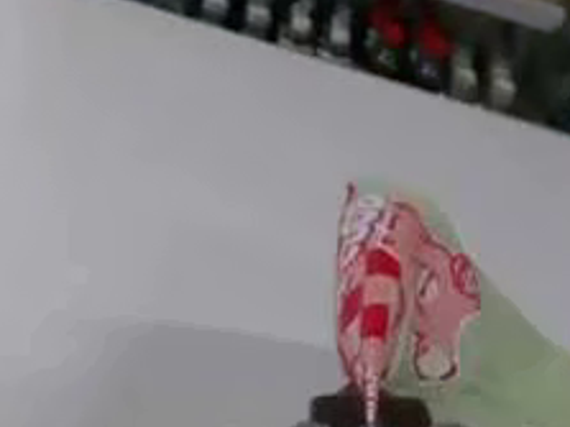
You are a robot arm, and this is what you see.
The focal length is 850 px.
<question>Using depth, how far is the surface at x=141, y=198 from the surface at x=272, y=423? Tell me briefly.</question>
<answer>Roughly 138 millimetres.</answer>
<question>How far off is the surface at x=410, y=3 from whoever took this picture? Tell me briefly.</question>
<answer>I'd estimate 1537 millimetres.</answer>
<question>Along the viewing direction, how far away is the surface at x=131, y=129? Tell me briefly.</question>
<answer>Maybe 434 millimetres.</answer>
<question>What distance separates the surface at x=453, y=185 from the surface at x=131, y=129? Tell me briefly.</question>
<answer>Roughly 183 millimetres in a straight line.</answer>
